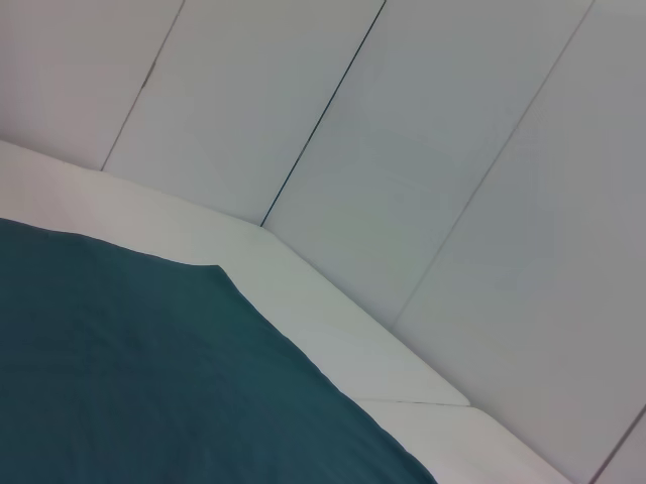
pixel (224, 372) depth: 22 in
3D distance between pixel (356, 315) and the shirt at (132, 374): 23 in
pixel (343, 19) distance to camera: 45 in
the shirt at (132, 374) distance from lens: 19 in
